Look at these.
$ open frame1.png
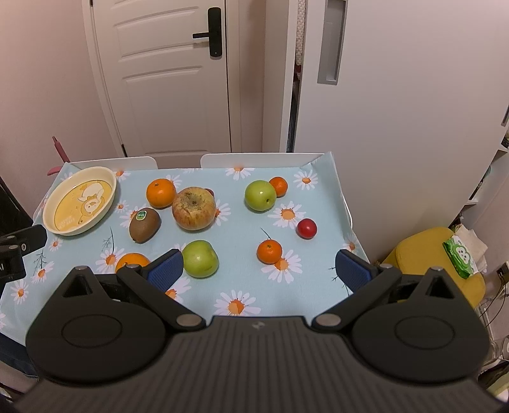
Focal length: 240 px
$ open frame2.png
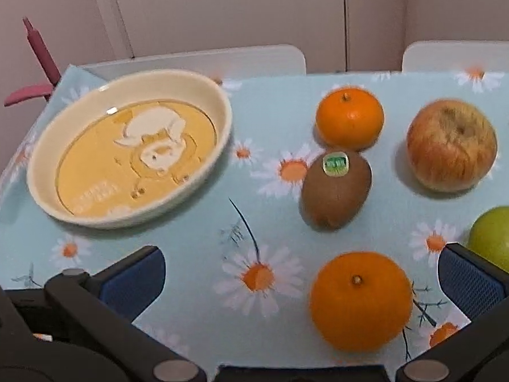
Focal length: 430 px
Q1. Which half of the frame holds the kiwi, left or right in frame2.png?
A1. right

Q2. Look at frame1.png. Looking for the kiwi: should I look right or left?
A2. left

